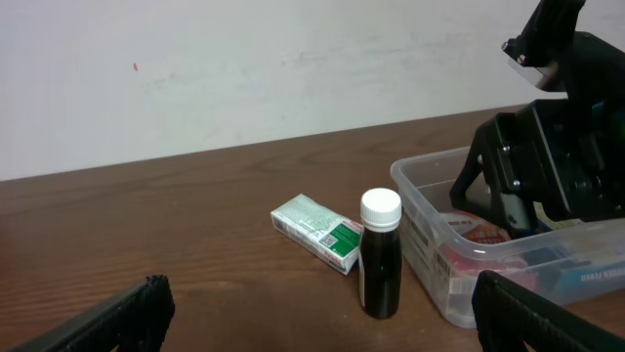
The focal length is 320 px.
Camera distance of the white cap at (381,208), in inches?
8.9 in
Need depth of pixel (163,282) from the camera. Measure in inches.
3.6 in
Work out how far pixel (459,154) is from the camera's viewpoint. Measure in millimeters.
319 mm
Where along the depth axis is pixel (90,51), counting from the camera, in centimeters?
50.5 cm
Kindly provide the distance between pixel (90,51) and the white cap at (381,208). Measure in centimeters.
54.4 cm
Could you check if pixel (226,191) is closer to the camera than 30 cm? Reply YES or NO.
NO
